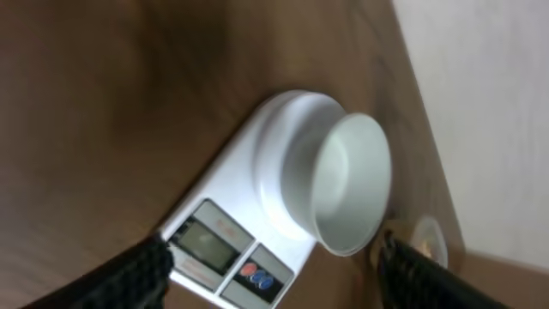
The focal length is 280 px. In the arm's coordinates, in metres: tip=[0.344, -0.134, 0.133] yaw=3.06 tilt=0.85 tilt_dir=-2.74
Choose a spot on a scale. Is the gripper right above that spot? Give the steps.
Scale: pixel (241, 247)
Going straight down, the gripper lands at: (133, 187)
Error right in the picture ≈ 0.078 m
Error up in the picture ≈ -0.061 m
Picture right, in the arm's axes = (cos(yaw), sin(yaw)) = (cos(3.06), sin(3.06)) = (-0.997, 0.082)
Picture up, in the arm's axes = (-sin(yaw), cos(yaw)) = (-0.082, -0.997)
Move = error right * picture right + error up * picture up = 0.078 * (-0.997, 0.082) + (-0.061) * (-0.082, -0.997) = (-0.073, 0.067) m
New position = tip + move = (0.344, -0.134) + (-0.073, 0.067) = (0.271, -0.067) m
Length of the move = sqrt((-0.073)^2 + 0.067^2) = 0.099 m
Lined up (within 0.02 m)? 0.099 >= 0.02, so no
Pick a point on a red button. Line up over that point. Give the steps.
Red button: pixel (249, 269)
Going straight down, the gripper lands at: (133, 187)
Error right in the picture ≈ 0.088 m
Error up in the picture ≈ -0.085 m
Picture right, in the arm's axes = (cos(yaw), sin(yaw)) = (cos(3.06), sin(3.06)) = (-0.997, 0.082)
Picture up, in the arm's axes = (-sin(yaw), cos(yaw)) = (-0.082, -0.997)
Move = error right * picture right + error up * picture up = 0.088 * (-0.997, 0.082) + (-0.085) * (-0.082, -0.997) = (-0.081, 0.092) m
New position = tip + move = (0.344, -0.134) + (-0.081, 0.092) = (0.263, -0.042) m
Length of the move = sqrt((-0.081)^2 + 0.092^2) = 0.123 m
Lined up before moving (within 0.02 m)? 0.123 >= 0.02, so no
